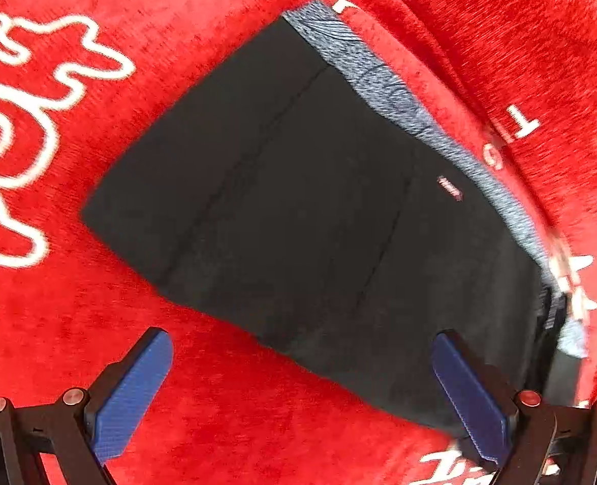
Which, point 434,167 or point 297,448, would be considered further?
point 434,167

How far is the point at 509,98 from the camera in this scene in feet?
0.747

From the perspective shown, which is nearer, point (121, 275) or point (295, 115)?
point (121, 275)

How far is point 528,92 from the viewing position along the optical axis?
8.26 inches

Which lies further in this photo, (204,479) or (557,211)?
(557,211)

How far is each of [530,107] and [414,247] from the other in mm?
194

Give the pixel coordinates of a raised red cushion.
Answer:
(552,20)

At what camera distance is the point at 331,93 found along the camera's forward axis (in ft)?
0.622

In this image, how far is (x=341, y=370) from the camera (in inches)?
6.86

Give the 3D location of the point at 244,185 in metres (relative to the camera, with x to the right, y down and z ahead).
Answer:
(-0.028, -0.029, 0.159)

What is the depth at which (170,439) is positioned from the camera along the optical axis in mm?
136

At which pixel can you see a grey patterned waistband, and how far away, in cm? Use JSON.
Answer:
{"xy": [379, 86], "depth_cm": 20.7}

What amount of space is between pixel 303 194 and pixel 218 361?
0.333 feet

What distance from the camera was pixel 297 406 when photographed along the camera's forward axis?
17.0 cm

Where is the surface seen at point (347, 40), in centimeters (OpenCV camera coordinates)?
(3.7, -15.0, 19.7)

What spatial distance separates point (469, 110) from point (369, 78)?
142 millimetres

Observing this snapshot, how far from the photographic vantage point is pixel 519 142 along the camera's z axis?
25.9 cm

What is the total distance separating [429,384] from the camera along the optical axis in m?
0.197

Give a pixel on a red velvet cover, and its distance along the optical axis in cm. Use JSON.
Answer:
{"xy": [44, 309], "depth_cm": 11.2}

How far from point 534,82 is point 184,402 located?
36.2cm
